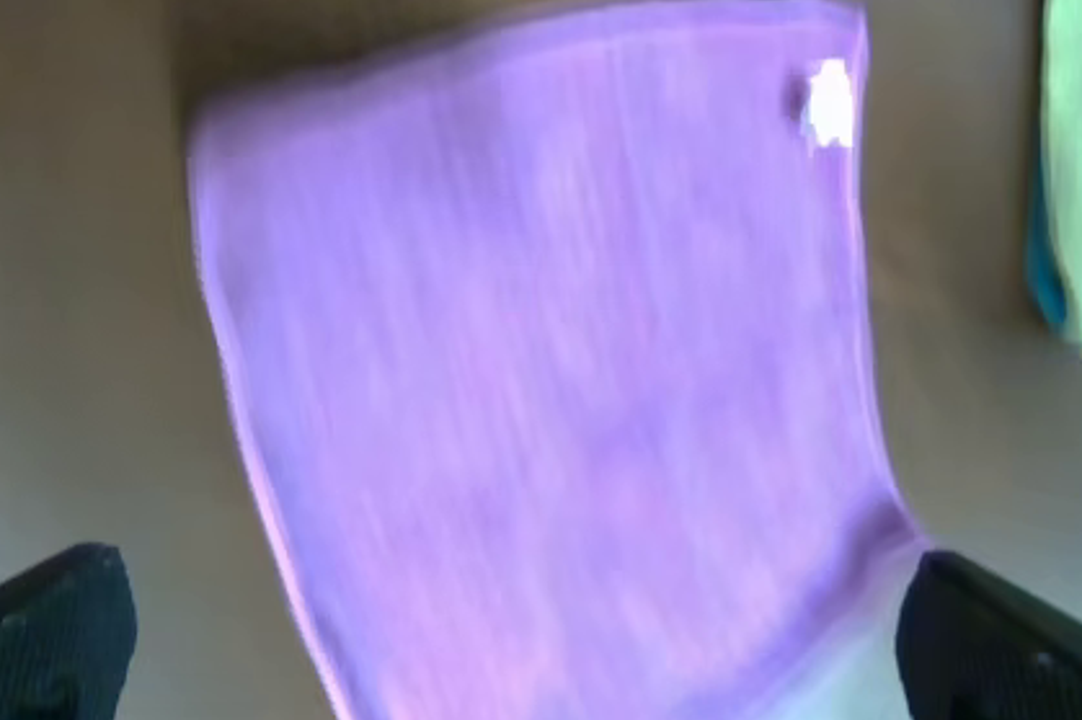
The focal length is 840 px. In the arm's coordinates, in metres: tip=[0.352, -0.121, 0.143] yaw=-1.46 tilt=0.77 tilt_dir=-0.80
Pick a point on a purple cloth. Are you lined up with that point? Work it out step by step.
Purple cloth: at (533, 225)
Spot straight below the gripper: (140, 414)
Gap right in the picture ≈ 0.127 m
Gap up in the picture ≈ 0.054 m
Picture right, in the arm's axes = (cos(yaw), sin(yaw)) = (cos(-1.46), sin(-1.46)) = (0.111, -0.994)
Picture up, in the arm's axes = (-sin(yaw), cos(yaw)) = (0.994, 0.111)
Move = gap right × picture right + gap up × picture up = 0.127 × (0.111, -0.994) + 0.054 × (0.994, 0.111) = (0.068, -0.120) m
Goal = tip + move = (0.352, -0.121) + (0.068, -0.120) = (0.420, -0.241) m
Distance to move = √(0.068² + (-0.120)²) = 0.138 m
Lined up (within 0.02 m)? 0.138 ≥ 0.02, so no
